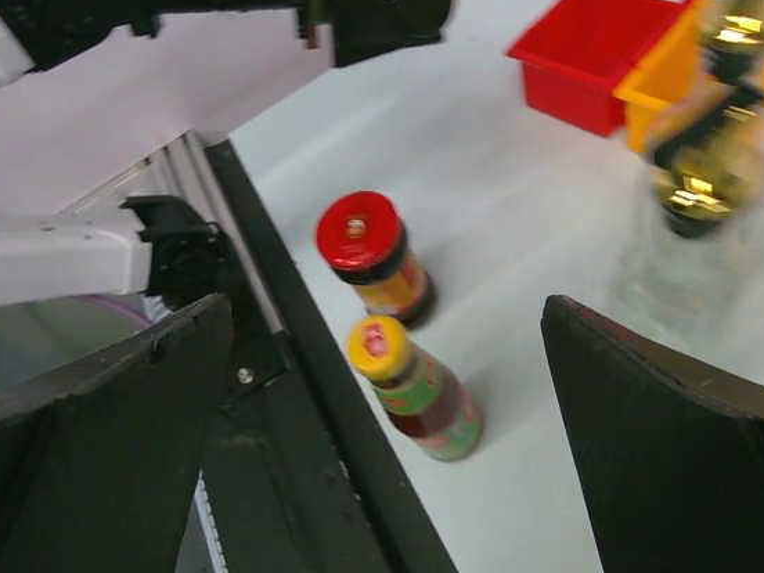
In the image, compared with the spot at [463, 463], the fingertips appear higher.
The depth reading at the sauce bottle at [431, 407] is 0.327 meters.
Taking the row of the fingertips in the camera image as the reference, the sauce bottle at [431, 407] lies below it.
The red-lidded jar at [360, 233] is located 0.240 meters from the end effector's fingertips.
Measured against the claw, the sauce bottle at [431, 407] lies right.
